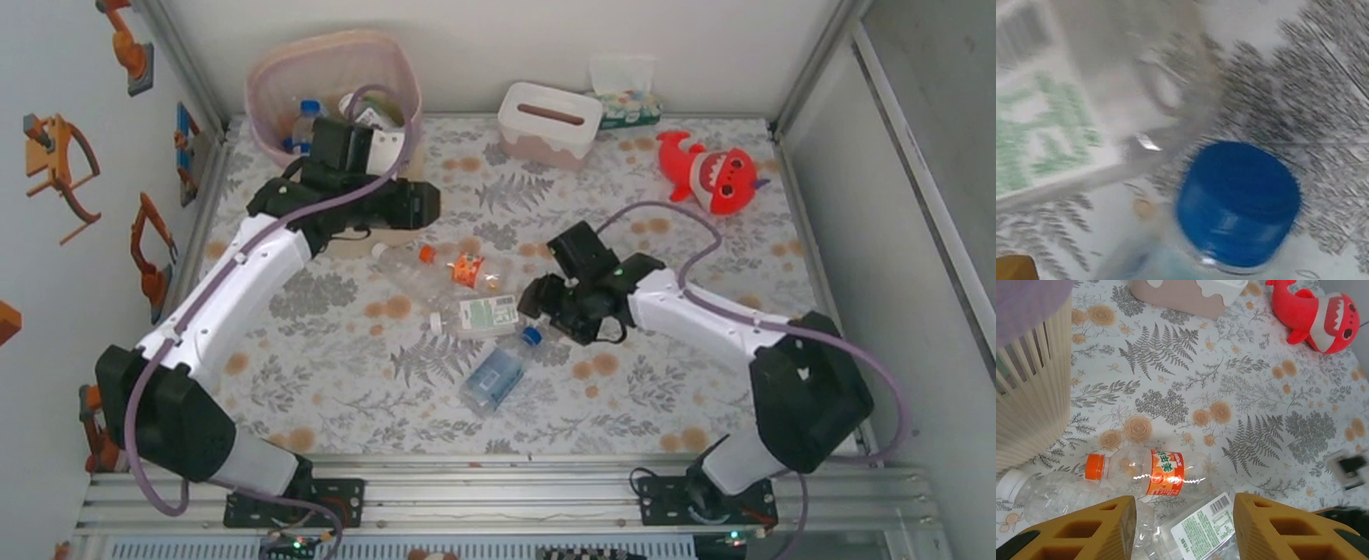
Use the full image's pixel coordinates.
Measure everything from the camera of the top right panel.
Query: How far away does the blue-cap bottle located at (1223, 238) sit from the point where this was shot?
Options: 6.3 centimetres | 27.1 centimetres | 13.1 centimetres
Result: 13.1 centimetres
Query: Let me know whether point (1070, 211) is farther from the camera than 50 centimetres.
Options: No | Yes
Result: No
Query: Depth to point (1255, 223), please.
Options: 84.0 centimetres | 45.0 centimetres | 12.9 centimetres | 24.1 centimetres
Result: 12.9 centimetres
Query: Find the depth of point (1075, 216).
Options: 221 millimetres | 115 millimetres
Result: 221 millimetres
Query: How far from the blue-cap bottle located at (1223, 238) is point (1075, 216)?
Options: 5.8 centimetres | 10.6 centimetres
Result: 10.6 centimetres
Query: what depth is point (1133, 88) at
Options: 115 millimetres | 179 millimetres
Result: 179 millimetres
